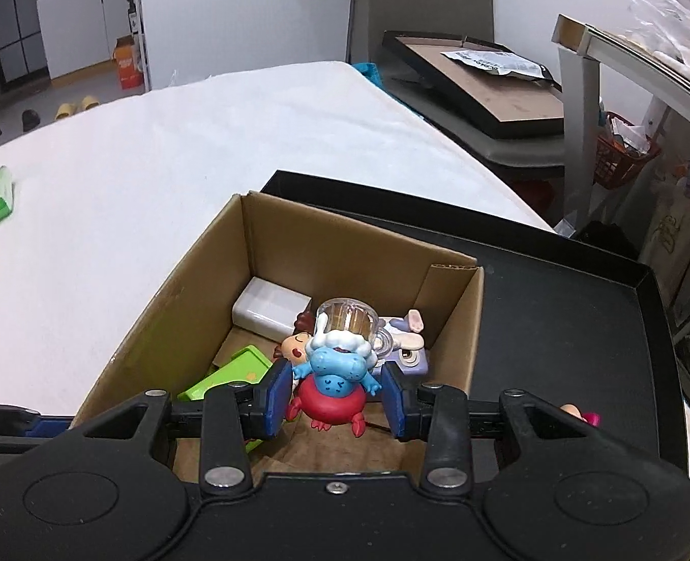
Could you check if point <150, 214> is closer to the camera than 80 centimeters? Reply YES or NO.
YES.

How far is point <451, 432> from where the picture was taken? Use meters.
0.072 meters.

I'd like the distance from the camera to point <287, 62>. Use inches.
58.4 inches.

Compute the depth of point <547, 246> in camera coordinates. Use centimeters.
33.3 centimeters.

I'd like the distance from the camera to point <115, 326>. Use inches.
10.4 inches.

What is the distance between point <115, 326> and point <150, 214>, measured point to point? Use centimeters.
14.2 centimeters.

